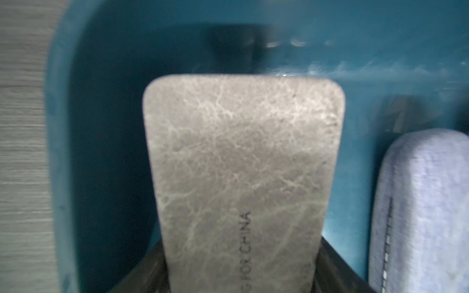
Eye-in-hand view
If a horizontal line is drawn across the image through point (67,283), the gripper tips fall above it.
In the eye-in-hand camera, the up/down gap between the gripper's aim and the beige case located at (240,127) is 7 centimetres up.
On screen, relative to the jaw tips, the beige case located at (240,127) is higher.
